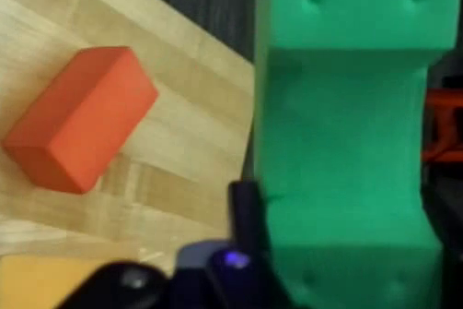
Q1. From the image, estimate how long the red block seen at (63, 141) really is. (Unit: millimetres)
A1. approximately 85 mm

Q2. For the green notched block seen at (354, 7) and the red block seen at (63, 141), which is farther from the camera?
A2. the red block

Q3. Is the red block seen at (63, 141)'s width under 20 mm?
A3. no

